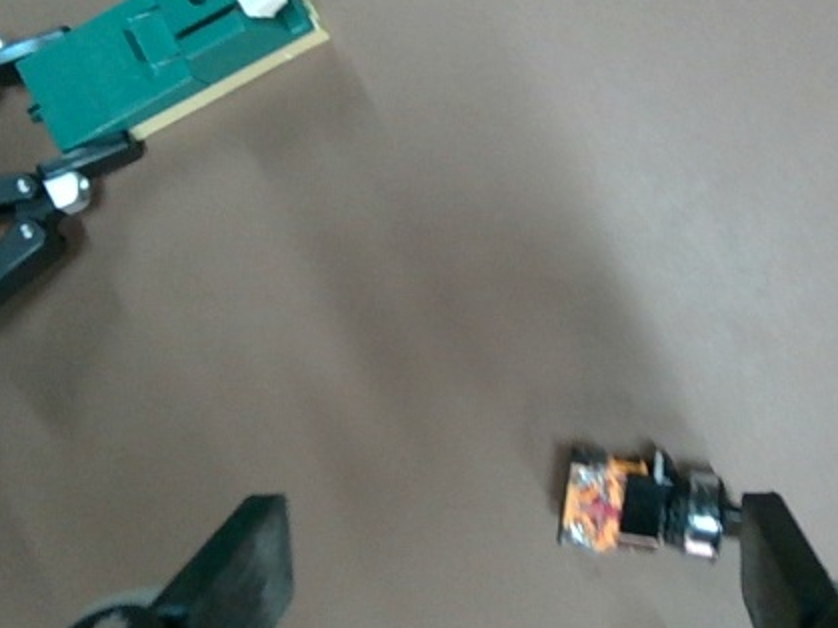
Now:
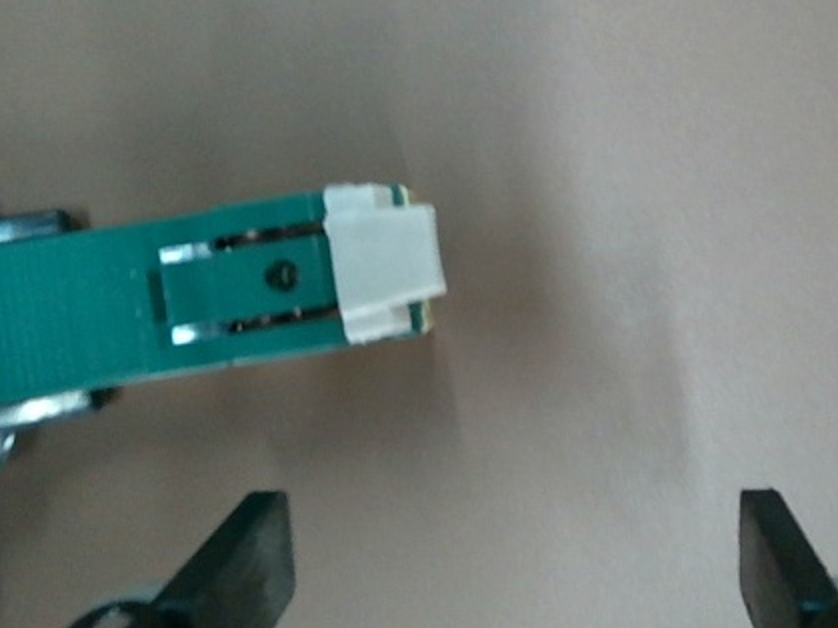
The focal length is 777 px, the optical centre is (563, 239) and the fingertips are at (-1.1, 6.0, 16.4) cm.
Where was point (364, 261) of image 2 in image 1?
out of view
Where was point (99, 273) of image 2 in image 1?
[96, 46]
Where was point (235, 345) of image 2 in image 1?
[186, 49]
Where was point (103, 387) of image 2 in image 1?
[126, 125]
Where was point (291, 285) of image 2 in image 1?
out of view
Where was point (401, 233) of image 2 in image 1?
out of view
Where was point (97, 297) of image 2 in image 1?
[100, 62]
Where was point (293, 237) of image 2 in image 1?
out of view
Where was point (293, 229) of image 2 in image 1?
out of view
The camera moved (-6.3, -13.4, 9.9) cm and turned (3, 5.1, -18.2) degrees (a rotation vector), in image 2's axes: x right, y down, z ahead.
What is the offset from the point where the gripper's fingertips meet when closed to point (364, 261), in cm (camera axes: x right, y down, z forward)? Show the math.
Same point in image 1: out of view, so can't triangulate
Depth by eye ~ 19.1 cm
Right of the camera = (x - centre x) * depth / focal length = (364 - 563) * 19.1 / 777 = -4.9 cm
Down from the camera = (y - centre y) * depth / focal length = (261 - 239) * 19.1 / 777 = 0.5 cm
Offset = (right, down, depth) - fingertips = (-4.9, 0.5, 19.1) - (-1.1, 6.0, 16.4) = (-3.8, -5.5, 2.7) cm
Is that point where the fingertips would close? no
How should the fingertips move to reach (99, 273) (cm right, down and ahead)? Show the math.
Same point in image 1: (96, 46)
Lens distortion: small
Corrected for the turn = (96, 46) rotated by (-3, -5.1, 18.2) degrees = (89, -73)
Parallax in y = -73 - 273 = -346 px
Pixels from centre = -73 - 239 = -312 px
Depth = (focal length * move down - pixels from centre * move ahead) / parallax = (777 * (-13.4) - (-312) * 9.9) / (-346) = (-10411.8 - (-3088.8)) / (-346) = -7323 / (-346) = 21.2 cm
Right of the camera ~ -12.9 cm
Down from the camera ~ 0.9 cm
Offset = (right, down, depth) - fingertips = (-12.9, 0.9, 21.2) - (-1.1, 6.0, 16.4) = (-11.8, -5.1, 4.8) cm
Is that point where the fingertips would close? no
